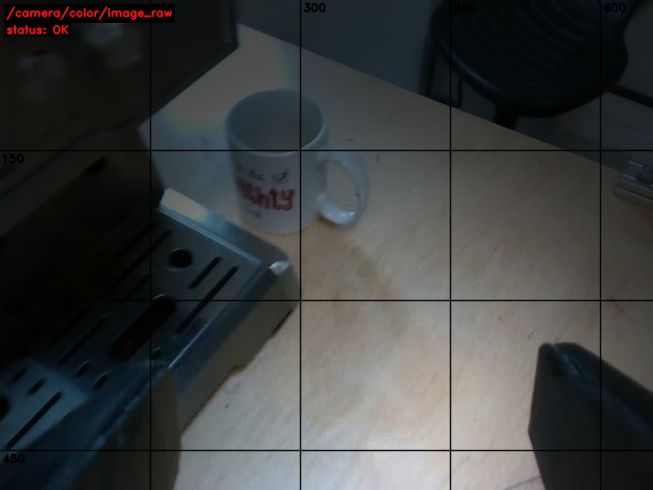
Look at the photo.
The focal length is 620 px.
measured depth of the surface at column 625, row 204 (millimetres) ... 565
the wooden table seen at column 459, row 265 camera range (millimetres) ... 519
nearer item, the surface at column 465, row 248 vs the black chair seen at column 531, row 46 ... surface at column 465, row 248
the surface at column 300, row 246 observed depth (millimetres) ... 528
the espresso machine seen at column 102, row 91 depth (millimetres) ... 254
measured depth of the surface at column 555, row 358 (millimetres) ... 109
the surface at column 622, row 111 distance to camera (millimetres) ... 1425
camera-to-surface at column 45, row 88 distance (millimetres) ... 230
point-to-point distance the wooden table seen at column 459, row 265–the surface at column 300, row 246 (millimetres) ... 135
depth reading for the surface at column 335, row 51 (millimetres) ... 1516
